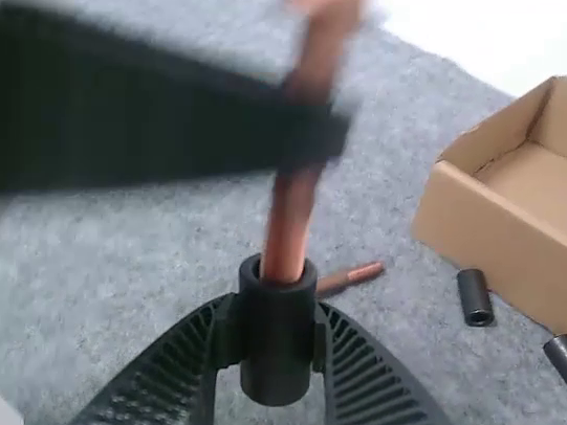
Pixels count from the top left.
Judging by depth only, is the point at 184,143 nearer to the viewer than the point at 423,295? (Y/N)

Y

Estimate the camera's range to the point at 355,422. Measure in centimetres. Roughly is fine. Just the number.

8

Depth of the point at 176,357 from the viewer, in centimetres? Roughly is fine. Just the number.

10

